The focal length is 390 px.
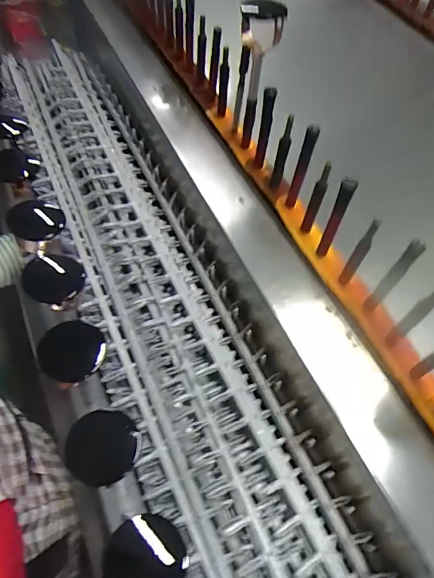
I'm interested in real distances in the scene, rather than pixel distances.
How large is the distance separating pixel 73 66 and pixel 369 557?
1.267 metres

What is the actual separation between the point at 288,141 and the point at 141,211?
1.066 feet

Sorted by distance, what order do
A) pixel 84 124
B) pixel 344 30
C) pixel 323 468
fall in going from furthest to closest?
pixel 344 30, pixel 84 124, pixel 323 468

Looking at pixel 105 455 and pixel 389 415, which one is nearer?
pixel 105 455

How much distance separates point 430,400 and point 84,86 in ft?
3.541

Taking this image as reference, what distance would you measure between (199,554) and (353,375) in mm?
306

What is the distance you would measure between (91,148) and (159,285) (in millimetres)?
395

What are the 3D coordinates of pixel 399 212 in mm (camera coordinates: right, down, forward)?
(502, -210, 1083)

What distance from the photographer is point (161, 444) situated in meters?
0.575

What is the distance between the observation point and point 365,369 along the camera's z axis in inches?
20.31

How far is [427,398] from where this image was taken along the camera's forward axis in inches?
18.69

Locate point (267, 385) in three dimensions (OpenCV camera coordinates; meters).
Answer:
(0.080, 0.154, 0.626)

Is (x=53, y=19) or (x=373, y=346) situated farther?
(x=53, y=19)

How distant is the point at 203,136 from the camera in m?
0.779

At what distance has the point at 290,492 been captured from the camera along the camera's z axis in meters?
0.531

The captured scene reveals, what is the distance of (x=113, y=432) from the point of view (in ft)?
1.128

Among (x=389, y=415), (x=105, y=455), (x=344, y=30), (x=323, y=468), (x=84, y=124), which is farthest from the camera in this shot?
(x=344, y=30)

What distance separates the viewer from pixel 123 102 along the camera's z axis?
0.978 m

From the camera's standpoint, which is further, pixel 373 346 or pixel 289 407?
pixel 289 407

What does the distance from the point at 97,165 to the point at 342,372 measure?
0.668m

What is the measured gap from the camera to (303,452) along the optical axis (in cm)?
57.9

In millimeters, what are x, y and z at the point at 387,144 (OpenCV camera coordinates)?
(446, -379, 1034)

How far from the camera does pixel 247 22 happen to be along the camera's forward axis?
1.775 feet
